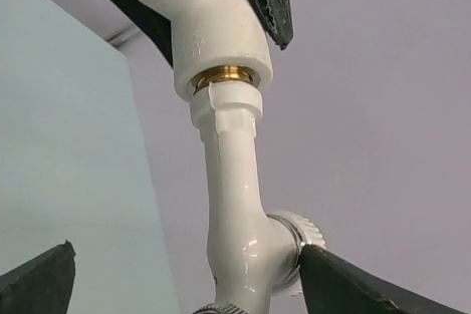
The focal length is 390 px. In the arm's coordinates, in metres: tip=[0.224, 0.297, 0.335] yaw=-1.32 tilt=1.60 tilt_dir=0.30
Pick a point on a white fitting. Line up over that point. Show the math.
White fitting: pixel (217, 30)
Going straight down, the gripper lands at: (186, 250)
Gap right in the picture ≈ -0.046 m, after correcting for the viewing angle (in raw pixels, the point is right of the landing spot)
Gap up in the picture ≈ 0.054 m
Picture right, in the arm's axes = (cos(yaw), sin(yaw)) = (cos(-1.32), sin(-1.32)) = (0.248, -0.969)
Picture up, in the arm's axes = (-sin(yaw), cos(yaw)) = (0.969, 0.248)
Move = gap right × picture right + gap up × picture up = -0.046 × (0.248, -0.969) + 0.054 × (0.969, 0.248) = (0.041, 0.058) m
New position = tip + move = (0.224, 0.297) + (0.041, 0.058) = (0.265, 0.355) m
Length of the move = √(0.041² + 0.058²) = 0.071 m
Lined up already (within 0.02 m)? 0.071 ≥ 0.02, so no
